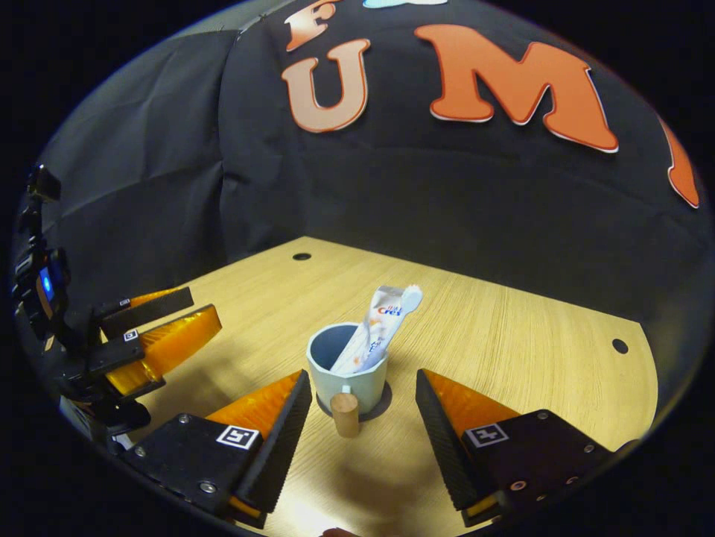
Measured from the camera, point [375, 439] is 8.0 inches away.
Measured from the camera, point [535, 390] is 9.0 inches away.
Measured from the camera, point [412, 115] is 14.9 inches away.
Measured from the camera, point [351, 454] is 7.3 inches away.
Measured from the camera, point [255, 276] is 21.4 inches away.
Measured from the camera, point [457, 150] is 14.9 inches away.
